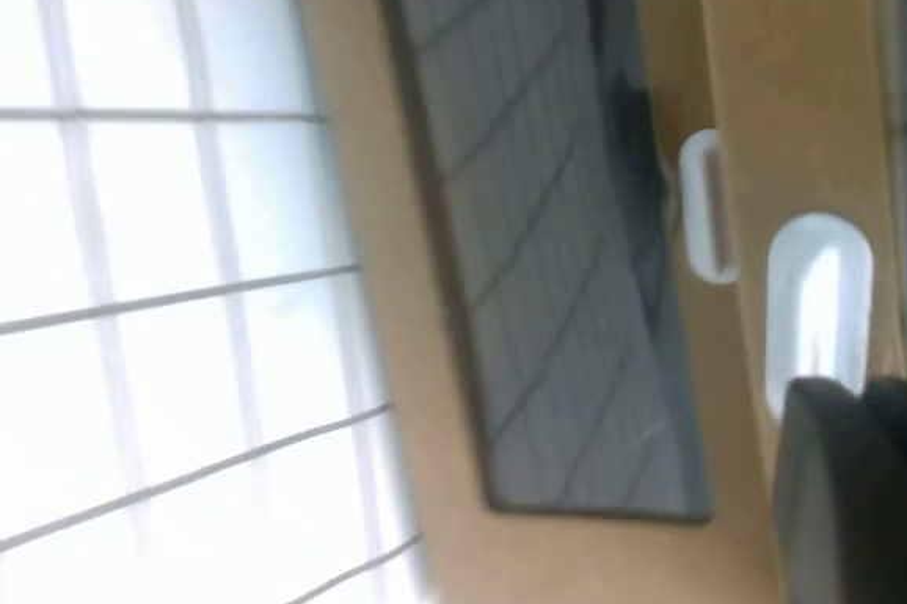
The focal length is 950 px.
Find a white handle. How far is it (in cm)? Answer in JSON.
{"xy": [710, 247], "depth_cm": 24.2}
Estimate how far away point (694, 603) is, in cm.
25.7
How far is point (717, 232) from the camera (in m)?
0.24
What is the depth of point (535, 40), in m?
0.26
